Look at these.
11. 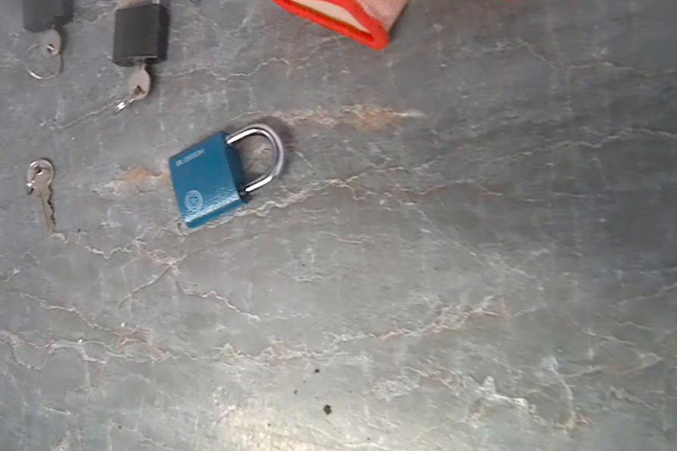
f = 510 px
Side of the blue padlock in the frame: left.
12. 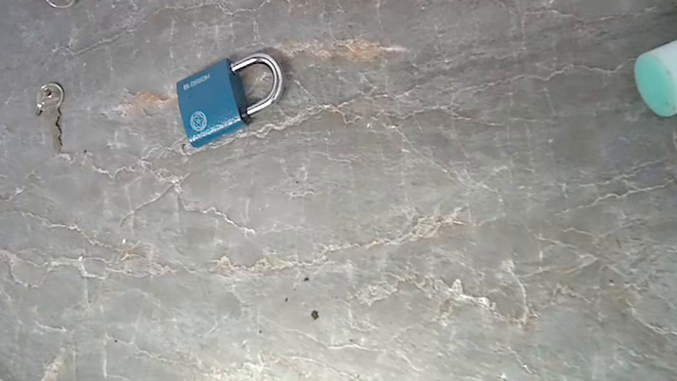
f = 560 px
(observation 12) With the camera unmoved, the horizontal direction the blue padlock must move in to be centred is right.
